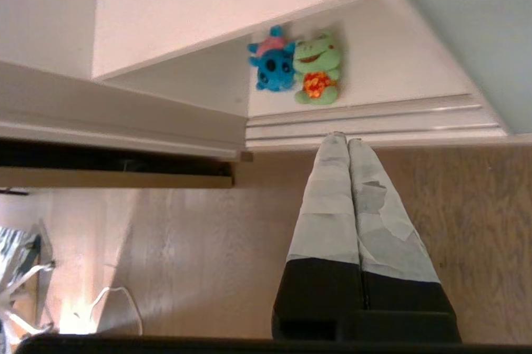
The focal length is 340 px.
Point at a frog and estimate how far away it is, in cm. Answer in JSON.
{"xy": [318, 55], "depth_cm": 85.3}
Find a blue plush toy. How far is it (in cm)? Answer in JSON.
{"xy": [271, 59], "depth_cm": 92.9}
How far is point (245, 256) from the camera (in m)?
1.163
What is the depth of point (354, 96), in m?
0.874
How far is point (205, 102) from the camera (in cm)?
96.6
